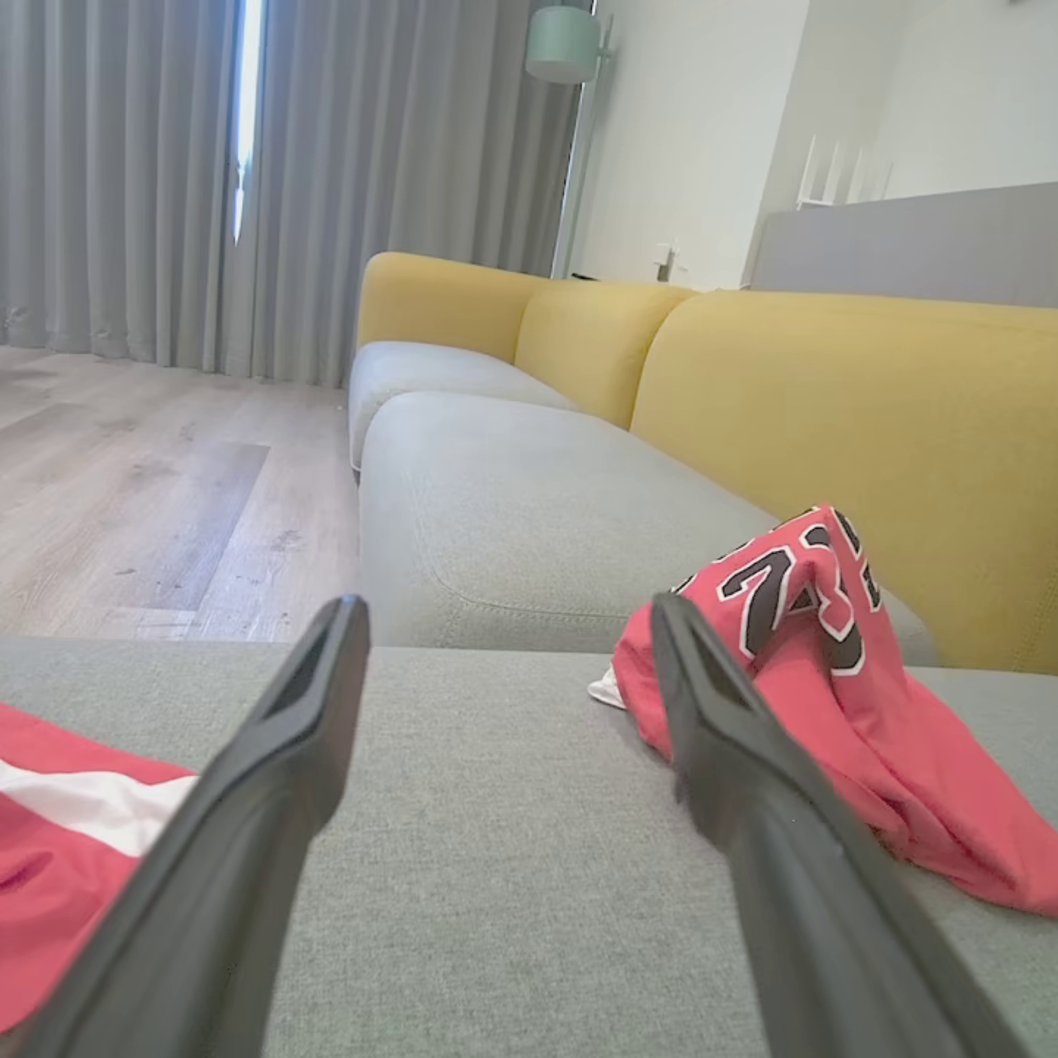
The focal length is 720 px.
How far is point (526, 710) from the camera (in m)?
0.374
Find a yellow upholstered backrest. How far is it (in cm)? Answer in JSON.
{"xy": [1055, 453], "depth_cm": 69.1}
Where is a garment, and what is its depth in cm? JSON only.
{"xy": [788, 597], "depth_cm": 31.0}
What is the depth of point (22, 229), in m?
3.014
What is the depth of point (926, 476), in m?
0.833
